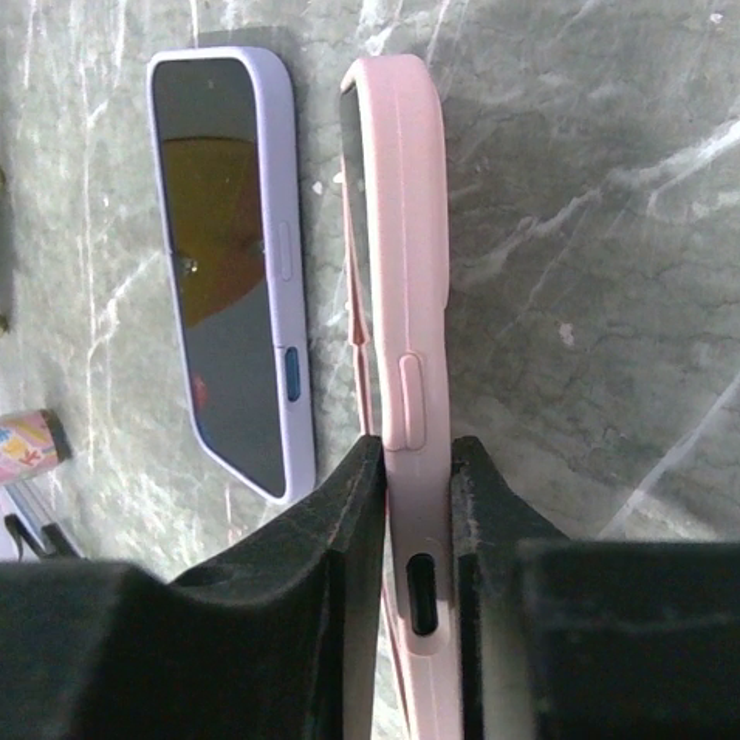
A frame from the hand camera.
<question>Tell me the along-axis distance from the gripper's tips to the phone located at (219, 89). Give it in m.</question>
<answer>0.110m.</answer>
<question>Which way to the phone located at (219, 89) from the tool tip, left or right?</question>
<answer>Left.</answer>
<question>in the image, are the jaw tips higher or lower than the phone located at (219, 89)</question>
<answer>Lower.</answer>
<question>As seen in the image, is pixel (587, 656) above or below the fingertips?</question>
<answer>Below.</answer>
